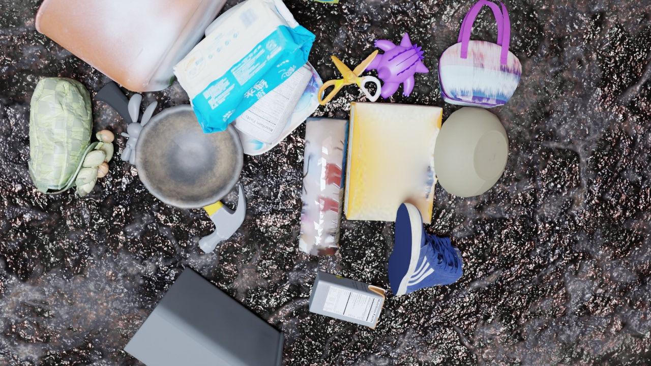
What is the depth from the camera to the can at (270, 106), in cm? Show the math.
Opposite edges: (238, 131), (311, 71)
True size across the view ≈ 14.8 cm
Size in the image = √((311 - 238)² + (131 - 71)²) = 94 px
Focal length ≈ 470 px
Distance = focal length · true size / size in the image = 470 · 14.8 / 94 = 74.0 cm
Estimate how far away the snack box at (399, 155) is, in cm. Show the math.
Opposite edges: (393, 103), (393, 221)
True size across the view ≈ 19.7 cm
Size in the image = 221 - 103 = 118 px
Distance = focal length · true size / size in the image = 470 · 19.7 / 118 = 78.5 cm
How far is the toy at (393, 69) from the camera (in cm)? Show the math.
Opposite edges: (405, 32), (405, 96)
True size across the view ≈ 10.3 cm
Size in the image = 96 - 32 = 64 px
Distance = focal length · true size / size in the image = 470 · 10.3 / 64 = 75.6 cm
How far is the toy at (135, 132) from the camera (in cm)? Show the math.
Opposite edges: (156, 101), (132, 164)
True size across the view ≈ 11.0 cm
Size in the image = √((156 - 132)² + (164 - 101)²) = 67 px
Distance = focal length · true size / size in the image = 470 · 11.0 / 67 = 77.2 cm
